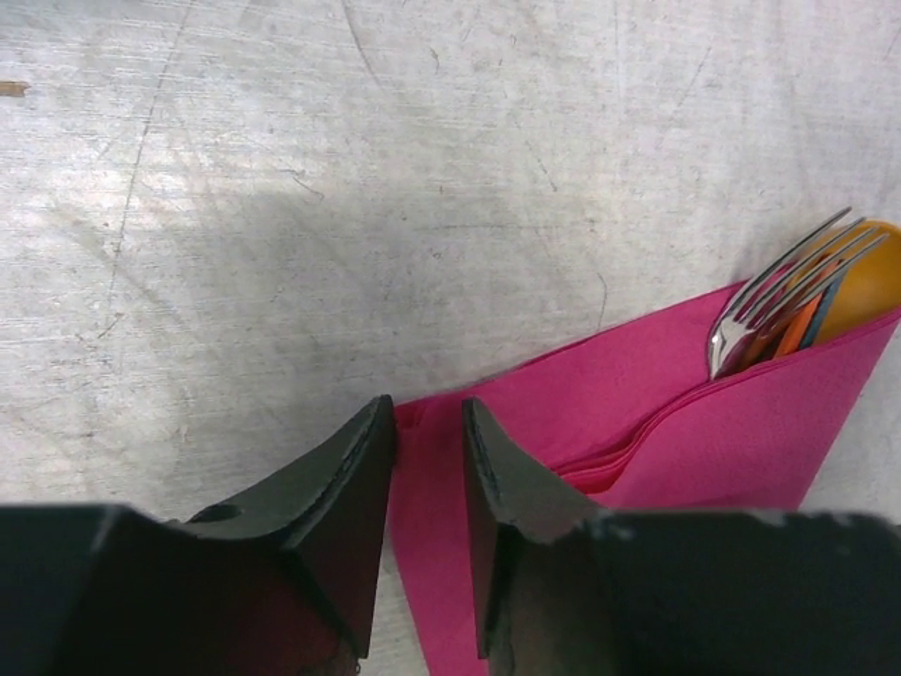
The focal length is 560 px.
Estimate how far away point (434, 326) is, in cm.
15.4
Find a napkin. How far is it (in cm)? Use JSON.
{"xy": [621, 411], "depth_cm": 17.7}
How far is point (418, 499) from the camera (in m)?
0.160
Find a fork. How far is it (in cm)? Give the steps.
Location: (793, 280)
Endpoints: (708, 355), (863, 218)
Span in the image = √((863 − 708)² + (355 − 218)²) = 207 px
True span ≈ 6.7 cm
Distance from the camera = focal length × true span / span in the image = 560 × 6.7 / 207 = 18.1 cm
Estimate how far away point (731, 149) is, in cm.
17.7
